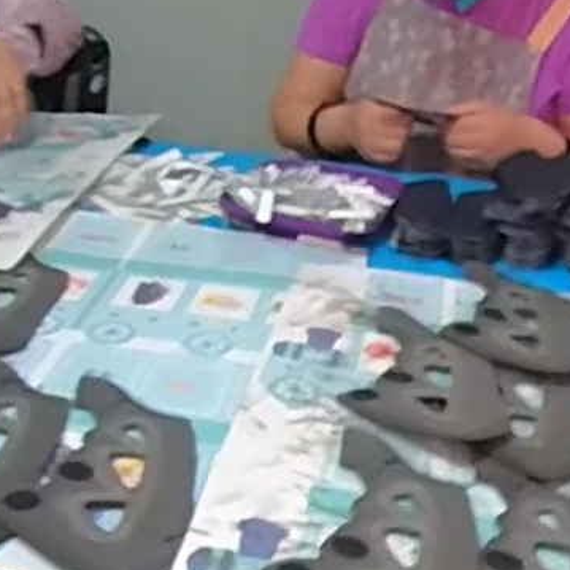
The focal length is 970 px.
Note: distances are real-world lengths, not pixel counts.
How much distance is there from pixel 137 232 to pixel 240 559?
513 millimetres

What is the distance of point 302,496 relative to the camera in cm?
65.6

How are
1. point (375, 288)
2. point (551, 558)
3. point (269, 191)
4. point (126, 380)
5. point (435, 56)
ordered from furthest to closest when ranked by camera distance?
point (435, 56) → point (269, 191) → point (375, 288) → point (126, 380) → point (551, 558)

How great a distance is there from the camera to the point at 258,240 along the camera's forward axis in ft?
3.508

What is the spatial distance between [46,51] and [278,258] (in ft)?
2.055

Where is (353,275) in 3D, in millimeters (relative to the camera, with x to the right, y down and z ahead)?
(69, -10, 976)

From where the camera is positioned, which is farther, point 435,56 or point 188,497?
point 435,56

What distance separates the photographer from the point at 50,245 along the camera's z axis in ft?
3.216

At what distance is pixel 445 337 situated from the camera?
0.848 m

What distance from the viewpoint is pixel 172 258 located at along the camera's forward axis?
99.9 centimetres

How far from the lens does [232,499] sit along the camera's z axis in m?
0.643

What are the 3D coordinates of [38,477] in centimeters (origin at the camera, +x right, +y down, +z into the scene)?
(-15.9, 12.3, 64.5)

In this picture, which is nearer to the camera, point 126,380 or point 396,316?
point 126,380

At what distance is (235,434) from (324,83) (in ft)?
3.117

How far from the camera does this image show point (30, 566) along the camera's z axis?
58.6cm

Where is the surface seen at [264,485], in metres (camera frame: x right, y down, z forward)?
(-0.013, 0.132, 0.659)

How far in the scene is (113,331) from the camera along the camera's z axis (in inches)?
33.09

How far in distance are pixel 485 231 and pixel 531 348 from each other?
0.217 metres

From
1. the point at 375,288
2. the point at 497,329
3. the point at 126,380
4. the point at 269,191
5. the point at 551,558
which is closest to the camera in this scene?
the point at 551,558

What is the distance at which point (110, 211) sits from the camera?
107.5 centimetres

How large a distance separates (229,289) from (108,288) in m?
0.113

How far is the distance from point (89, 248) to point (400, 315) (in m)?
0.321

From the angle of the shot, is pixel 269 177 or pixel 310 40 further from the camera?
pixel 310 40
